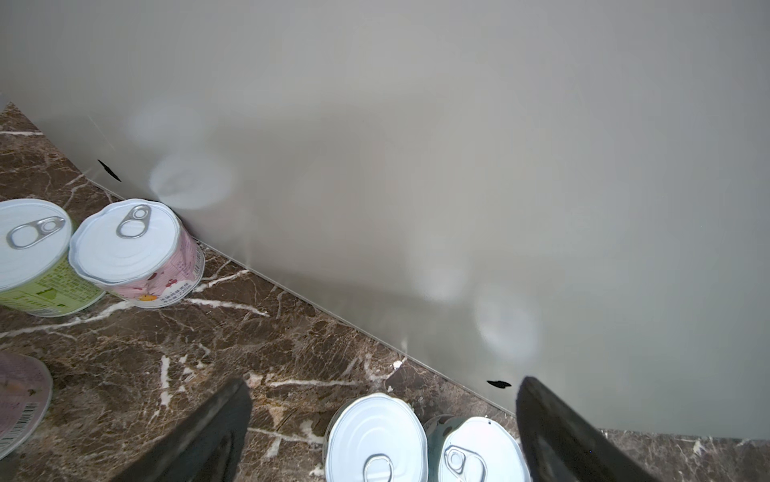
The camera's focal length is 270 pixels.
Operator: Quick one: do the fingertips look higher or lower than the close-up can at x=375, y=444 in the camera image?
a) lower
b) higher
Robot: b) higher
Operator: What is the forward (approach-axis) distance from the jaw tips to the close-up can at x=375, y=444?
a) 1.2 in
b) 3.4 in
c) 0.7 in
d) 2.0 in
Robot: d) 2.0 in
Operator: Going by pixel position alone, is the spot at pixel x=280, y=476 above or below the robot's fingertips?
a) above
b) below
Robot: b) below
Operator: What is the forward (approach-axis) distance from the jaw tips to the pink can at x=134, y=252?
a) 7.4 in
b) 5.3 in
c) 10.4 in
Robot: b) 5.3 in
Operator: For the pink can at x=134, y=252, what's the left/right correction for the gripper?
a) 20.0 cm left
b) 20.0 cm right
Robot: a) 20.0 cm left
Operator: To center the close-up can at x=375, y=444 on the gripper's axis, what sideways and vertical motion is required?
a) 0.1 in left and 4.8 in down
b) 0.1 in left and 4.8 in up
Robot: a) 0.1 in left and 4.8 in down
